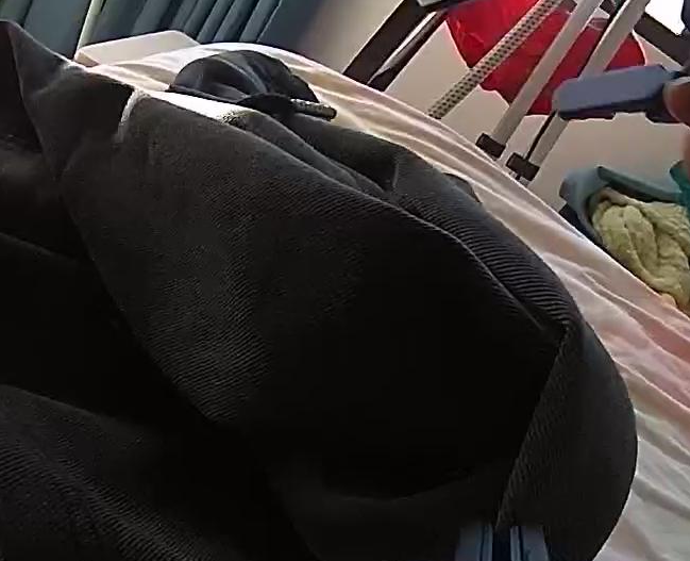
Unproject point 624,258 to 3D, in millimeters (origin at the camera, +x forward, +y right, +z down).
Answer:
(1496, 546, -48)

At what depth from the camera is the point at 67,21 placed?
73.95 inches

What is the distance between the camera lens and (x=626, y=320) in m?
0.64

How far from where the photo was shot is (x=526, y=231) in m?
0.66

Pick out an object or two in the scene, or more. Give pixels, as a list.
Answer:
- dark garment (68, 265)

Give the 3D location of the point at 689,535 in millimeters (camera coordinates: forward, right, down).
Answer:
(448, 214, 161)

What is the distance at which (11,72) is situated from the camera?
304mm

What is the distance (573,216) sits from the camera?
163.7 centimetres

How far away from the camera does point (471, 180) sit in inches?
26.65

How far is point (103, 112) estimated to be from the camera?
28.1cm

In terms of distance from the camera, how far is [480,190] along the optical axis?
2.208 ft

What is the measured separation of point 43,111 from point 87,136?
0.03 metres
